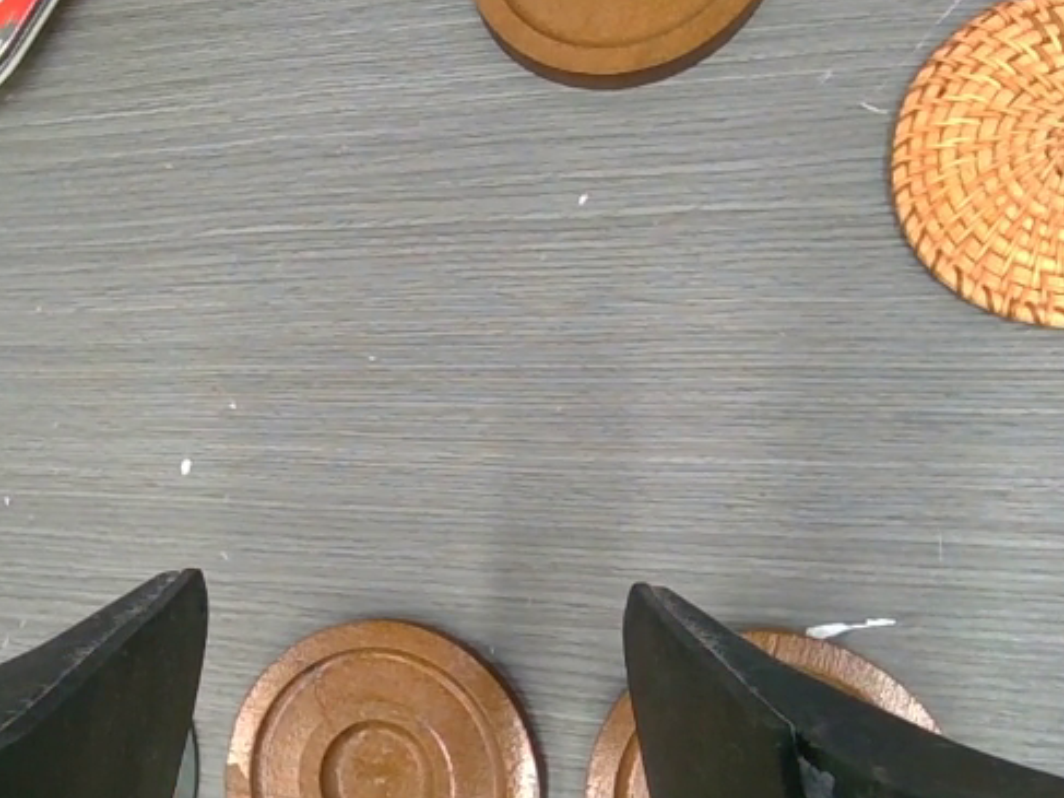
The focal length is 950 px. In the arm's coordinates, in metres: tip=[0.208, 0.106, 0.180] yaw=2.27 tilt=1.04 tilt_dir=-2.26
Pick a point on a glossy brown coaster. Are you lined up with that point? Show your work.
Glossy brown coaster: pixel (383, 781)
Going straight down, the gripper lands at: (565, 612)
Error right in the image ~ -0.062 m
Error up in the image ~ -0.058 m
Image right, in the arm's axes = (cos(yaw), sin(yaw)) = (cos(2.27), sin(2.27)) = (-0.644, 0.765)
Image up, in the arm's axes = (-sin(yaw), cos(yaw)) = (-0.765, -0.644)
Move = error right * image right + error up * image up = -0.062 * (-0.644, 0.765) + (-0.058) * (-0.765, -0.644) = (0.084, -0.010) m
Goal = tip + move = (0.208, 0.106) + (0.084, -0.010) = (0.292, 0.096) m
Length of the move = sqrt(0.084**2 + (-0.010)**2) = 0.085 m
Lined up (within 0.02 m)? 0.085 >= 0.02, so no
